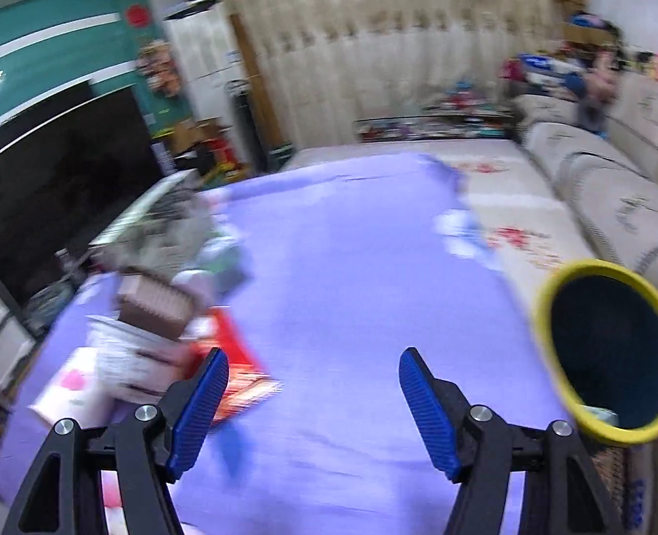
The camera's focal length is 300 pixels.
- the red packet @ (237, 374) observed depth: 22 cm.
- more remote of the surface at (274, 366) and the surface at (374, 138): The surface at (374, 138).
- distance between the red packet @ (237, 374) and the surface at (438, 515): 17 cm.
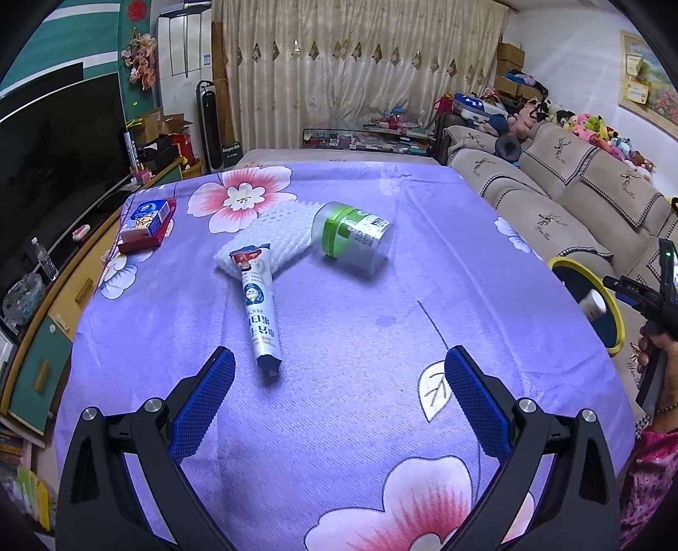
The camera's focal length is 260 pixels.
- the surface at (357, 258) observed depth: 24 cm.
- more remote of the surface at (295, 195) and the toothpaste tube @ (259, 305): The surface at (295, 195).
- distance between the toothpaste tube @ (259, 305) and the surface at (357, 258): 11 cm.
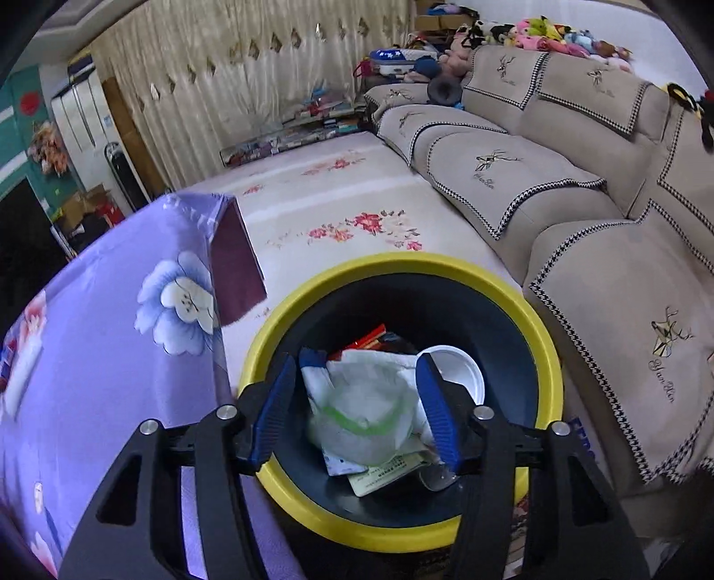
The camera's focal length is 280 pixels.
- the surface at (354, 324) observed depth: 26 cm.
- more remote of the yellow-rimmed bin @ (542, 357) and the beige sofa @ (580, 223): The beige sofa.
- distance between the surface at (269, 93) and the beige sofa @ (580, 223): 262 cm.
